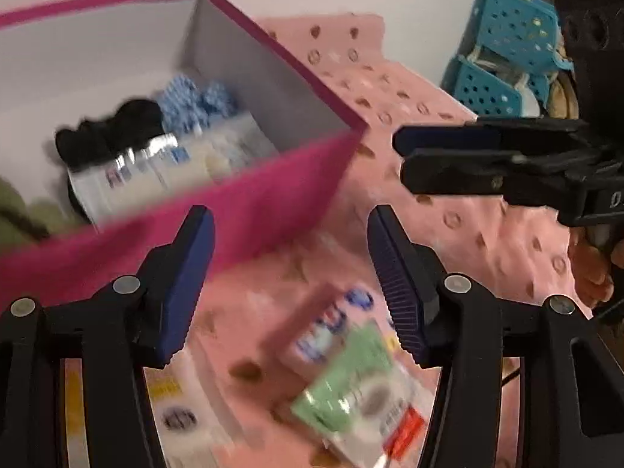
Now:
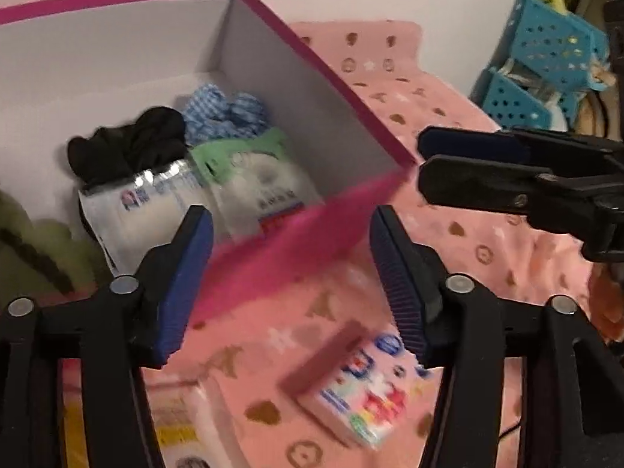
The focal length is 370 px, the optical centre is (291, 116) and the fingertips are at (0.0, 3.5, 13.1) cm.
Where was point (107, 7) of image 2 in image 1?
[86, 12]
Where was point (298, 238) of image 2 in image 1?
[271, 210]
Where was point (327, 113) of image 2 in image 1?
[292, 98]
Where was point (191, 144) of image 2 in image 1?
[167, 130]
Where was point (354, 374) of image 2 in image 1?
[328, 328]
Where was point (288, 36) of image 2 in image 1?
[255, 32]
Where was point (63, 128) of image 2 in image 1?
[50, 120]
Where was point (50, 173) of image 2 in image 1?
[40, 162]
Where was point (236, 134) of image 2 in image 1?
[208, 120]
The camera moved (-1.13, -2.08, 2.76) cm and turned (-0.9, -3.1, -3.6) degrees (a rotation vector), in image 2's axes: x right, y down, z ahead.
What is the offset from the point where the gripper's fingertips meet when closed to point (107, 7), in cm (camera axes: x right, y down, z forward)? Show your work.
In image 1: (86, 12)
Lens distortion: too large to triangulate
Estimated depth ≈ 27.4 cm
Right of the camera ≈ -15.4 cm
Down from the camera ≈ -9.2 cm
Offset = (right, down, depth) - fingertips = (-15.4, -9.2, 27.4) - (0.0, 3.5, 13.1) = (-15.4, -12.7, 14.3) cm
Would closing now pinch that exact spot? no
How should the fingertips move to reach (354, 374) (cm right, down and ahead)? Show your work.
In image 1: (328, 328)
Lens distortion: too large to triangulate
Estimated depth ≈ 17.3 cm
Right of the camera ≈ 3.6 cm
Down from the camera ≈ 14.8 cm
Offset = (right, down, depth) - fingertips = (3.6, 14.8, 17.3) - (0.0, 3.5, 13.1) = (3.6, 11.3, 4.2) cm
Would closing now pinch that exact spot? no
